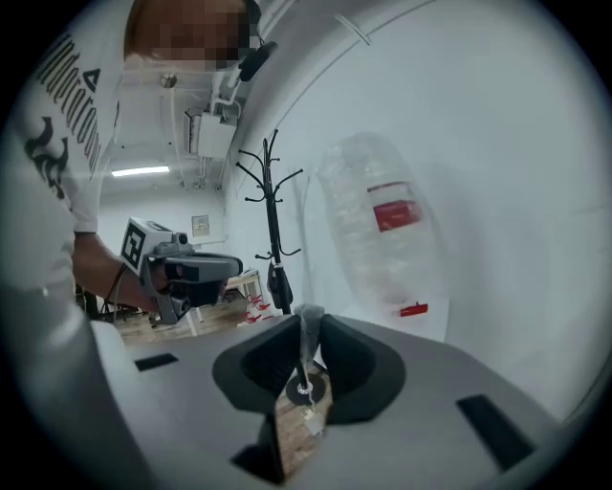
**Can you see whether point (272, 125) or point (223, 171) is farther from the camera? Reply in plain English.**
Point (223, 171), by depth.

**Check if point (282, 221) is closer to camera than point (427, 270).**
no

**I'm trying to figure out if point (245, 189) or point (219, 243) is closer to the camera. Which? Reply in plain English.**
Pretty sure it's point (245, 189).

